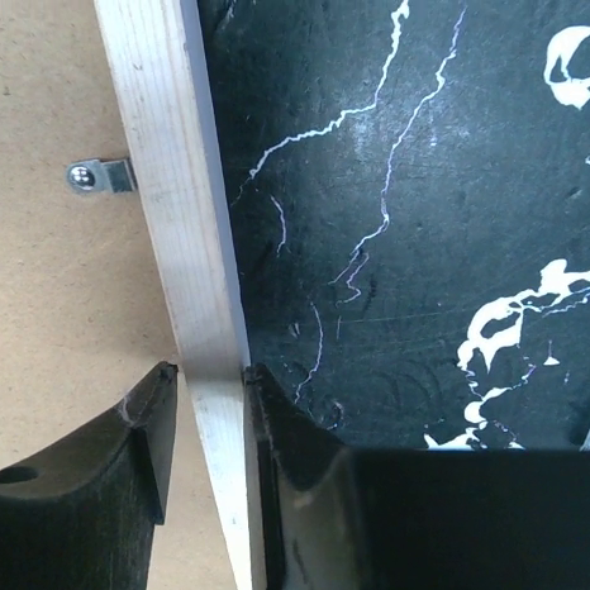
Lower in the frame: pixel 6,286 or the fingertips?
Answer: The fingertips
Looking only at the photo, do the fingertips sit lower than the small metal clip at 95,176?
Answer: Yep
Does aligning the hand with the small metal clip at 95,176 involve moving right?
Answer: Nope
